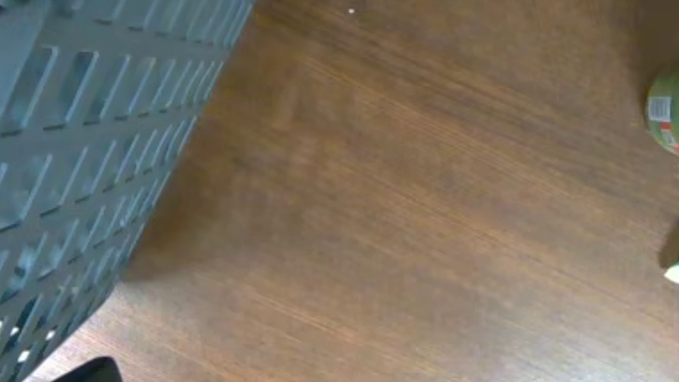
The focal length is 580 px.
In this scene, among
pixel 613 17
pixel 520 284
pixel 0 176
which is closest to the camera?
pixel 0 176

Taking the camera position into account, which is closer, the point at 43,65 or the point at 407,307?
the point at 43,65

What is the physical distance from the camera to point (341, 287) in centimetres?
40.7

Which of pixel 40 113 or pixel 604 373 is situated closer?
pixel 40 113

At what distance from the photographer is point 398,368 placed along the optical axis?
411 millimetres

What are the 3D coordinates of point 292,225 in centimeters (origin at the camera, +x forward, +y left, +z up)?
(40.5, 3.0, -2.3)

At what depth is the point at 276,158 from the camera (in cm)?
39.9

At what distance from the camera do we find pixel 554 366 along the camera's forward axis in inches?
15.57

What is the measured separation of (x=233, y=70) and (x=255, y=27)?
3.1 cm

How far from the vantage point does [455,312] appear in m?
0.399

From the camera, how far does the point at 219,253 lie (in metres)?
0.415

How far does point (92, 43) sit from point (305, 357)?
28.9 cm

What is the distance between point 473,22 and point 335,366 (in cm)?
25.4

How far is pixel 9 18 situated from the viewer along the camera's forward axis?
143 mm

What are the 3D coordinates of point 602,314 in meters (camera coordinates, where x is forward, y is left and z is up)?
(0.385, -0.183, -0.086)

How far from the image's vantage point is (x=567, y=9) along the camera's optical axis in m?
0.358

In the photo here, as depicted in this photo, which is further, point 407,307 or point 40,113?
point 407,307

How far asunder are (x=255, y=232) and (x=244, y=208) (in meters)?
0.017

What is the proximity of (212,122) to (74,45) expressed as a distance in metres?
0.226

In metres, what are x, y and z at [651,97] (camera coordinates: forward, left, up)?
(0.349, -0.200, 0.060)

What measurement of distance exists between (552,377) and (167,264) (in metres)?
0.281

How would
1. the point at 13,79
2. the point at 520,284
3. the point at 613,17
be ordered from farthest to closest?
the point at 520,284 > the point at 613,17 > the point at 13,79

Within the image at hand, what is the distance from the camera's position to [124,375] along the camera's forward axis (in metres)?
0.439
